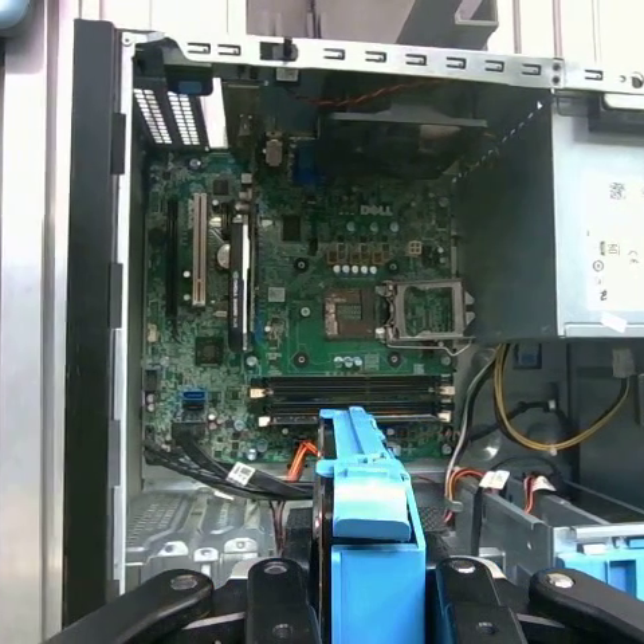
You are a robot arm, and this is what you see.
the motherboard located at column 303, row 294 - width ... 24.6 centimeters
the motherboard located at column 303, row 294 depth estimate ... 42.2 centimeters
